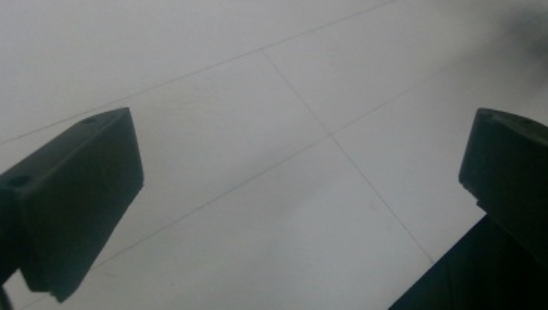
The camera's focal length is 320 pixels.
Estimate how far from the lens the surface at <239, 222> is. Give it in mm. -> 195 mm.
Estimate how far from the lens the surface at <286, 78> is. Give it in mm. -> 254 mm.
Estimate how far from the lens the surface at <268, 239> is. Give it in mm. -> 193 mm.
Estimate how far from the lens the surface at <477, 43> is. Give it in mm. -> 318 mm.
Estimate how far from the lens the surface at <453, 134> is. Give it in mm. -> 257 mm.
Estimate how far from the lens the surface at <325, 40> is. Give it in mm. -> 281 mm.
